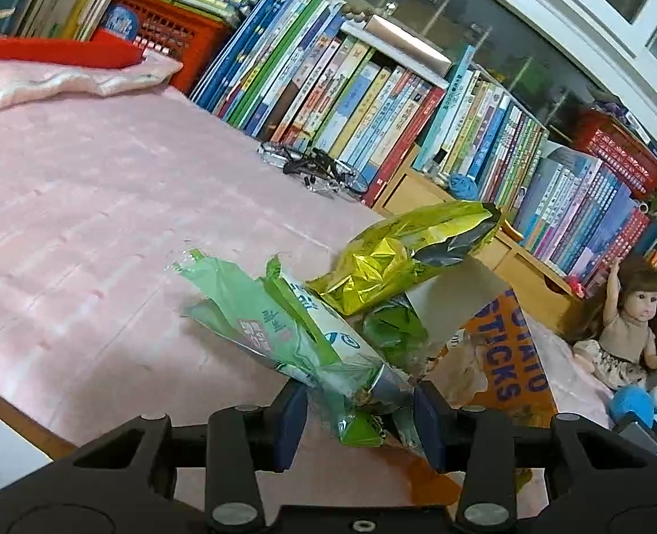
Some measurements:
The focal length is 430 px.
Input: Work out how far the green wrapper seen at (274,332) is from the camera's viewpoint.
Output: 9 in
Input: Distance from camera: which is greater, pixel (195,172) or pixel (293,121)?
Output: Pixel (293,121)
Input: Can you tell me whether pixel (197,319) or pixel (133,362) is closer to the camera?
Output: Pixel (133,362)
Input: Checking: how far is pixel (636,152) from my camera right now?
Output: 27 in
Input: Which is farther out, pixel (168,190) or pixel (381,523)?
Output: Pixel (168,190)
